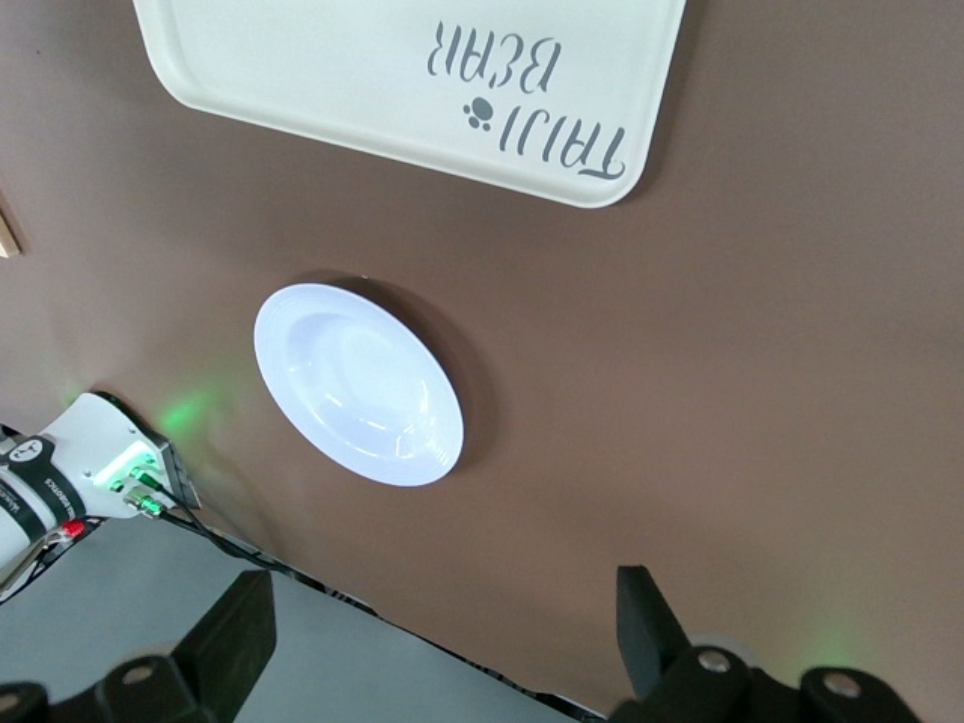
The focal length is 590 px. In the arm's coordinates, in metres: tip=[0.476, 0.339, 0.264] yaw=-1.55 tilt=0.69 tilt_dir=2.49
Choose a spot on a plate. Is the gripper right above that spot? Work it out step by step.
Plate: pixel (359, 384)
Where the gripper would land: (661, 228)
Gap right in the image: about -0.248 m
Gap up in the image: about -0.199 m
Image right, in the arm's axes = (cos(yaw), sin(yaw)) = (cos(-1.55), sin(-1.55)) = (0.021, -1.000)
Image up, in the arm's axes = (-sin(yaw), cos(yaw)) = (1.000, 0.021)
Move = gap right * image right + gap up * image up = -0.248 * (0.021, -1.000) + (-0.199) * (1.000, 0.021) = (-0.204, 0.244) m
Target = tip + move = (0.476, 0.339) + (-0.204, 0.244) = (0.272, 0.583) m
Length of the move = sqrt((-0.204)^2 + 0.244^2) = 0.318 m
Lined up (within 0.02 m)? 0.318 >= 0.02, so no
